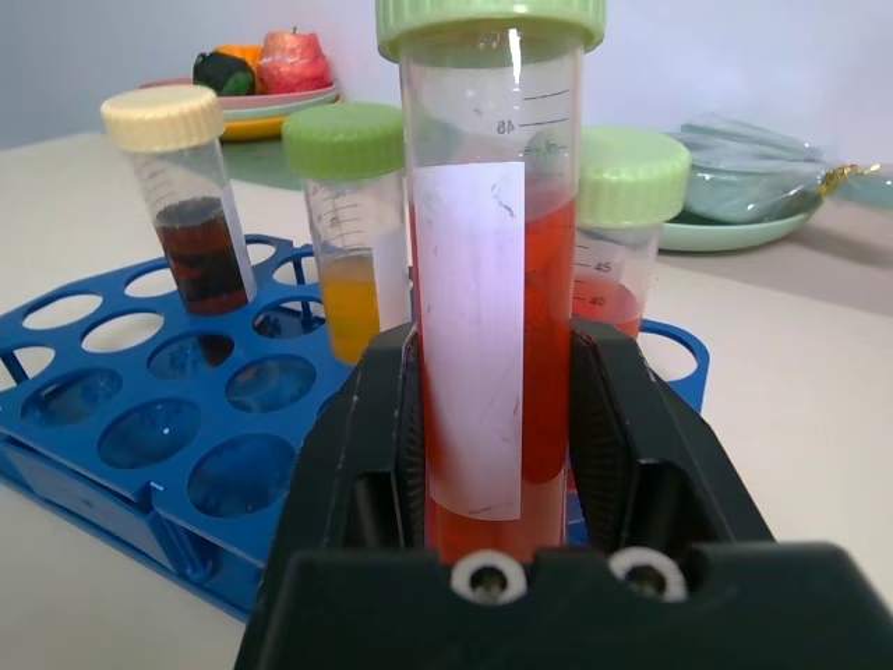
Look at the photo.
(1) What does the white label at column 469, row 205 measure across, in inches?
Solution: 0.6
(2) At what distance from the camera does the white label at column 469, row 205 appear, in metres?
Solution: 0.074
